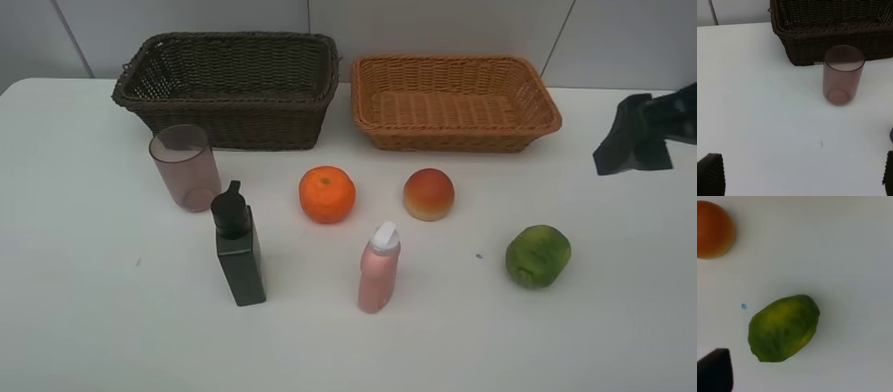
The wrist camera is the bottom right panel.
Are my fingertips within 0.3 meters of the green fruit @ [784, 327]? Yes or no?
yes
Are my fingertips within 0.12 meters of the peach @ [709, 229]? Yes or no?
no
